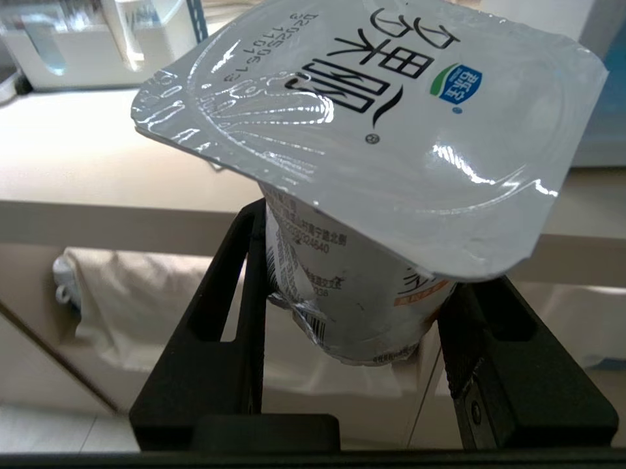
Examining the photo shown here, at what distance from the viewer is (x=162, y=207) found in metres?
0.520

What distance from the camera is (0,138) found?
655mm

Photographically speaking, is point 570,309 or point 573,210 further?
point 570,309

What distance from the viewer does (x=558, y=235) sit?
456 millimetres

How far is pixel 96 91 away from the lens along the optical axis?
740mm

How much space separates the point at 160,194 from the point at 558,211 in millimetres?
471

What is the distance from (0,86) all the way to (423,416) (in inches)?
40.67

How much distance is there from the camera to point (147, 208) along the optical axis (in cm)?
52.3

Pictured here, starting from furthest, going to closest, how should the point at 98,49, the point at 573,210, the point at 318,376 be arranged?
the point at 318,376, the point at 98,49, the point at 573,210

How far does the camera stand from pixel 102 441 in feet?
3.782

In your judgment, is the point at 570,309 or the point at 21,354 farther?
the point at 21,354

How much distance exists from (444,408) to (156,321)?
642 millimetres

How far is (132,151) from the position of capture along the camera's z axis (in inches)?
23.93

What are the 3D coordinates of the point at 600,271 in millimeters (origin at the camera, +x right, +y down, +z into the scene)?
(332, 43, 489)

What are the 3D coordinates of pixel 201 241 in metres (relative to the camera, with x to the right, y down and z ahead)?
(-0.146, 0.010, 0.556)

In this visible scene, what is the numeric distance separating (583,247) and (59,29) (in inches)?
31.94

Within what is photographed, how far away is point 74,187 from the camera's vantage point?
559 millimetres
